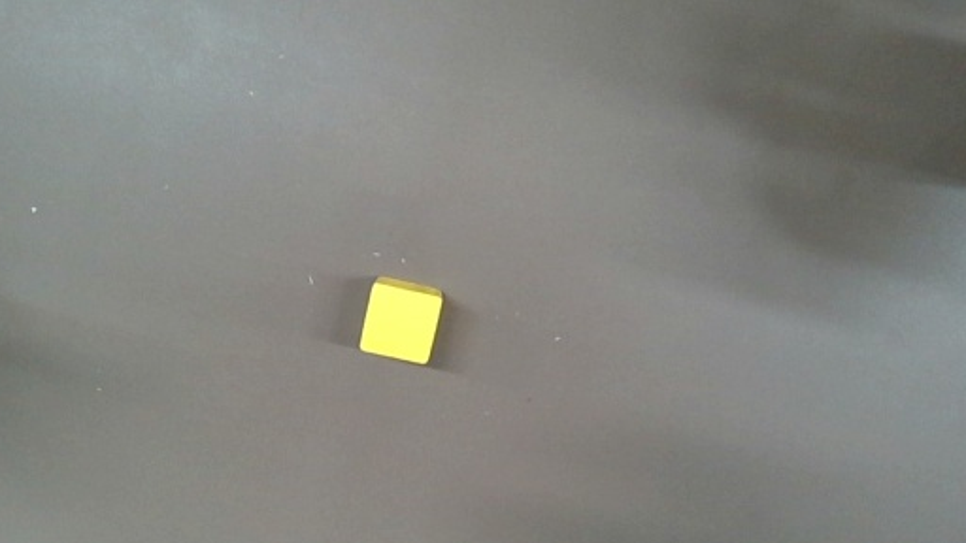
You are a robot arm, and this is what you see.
1. Set the gripper width for the yellow block seen at column 404, row 310: how wide is it? Tell me briefly.
The yellow block seen at column 404, row 310 measures 5.0cm across.
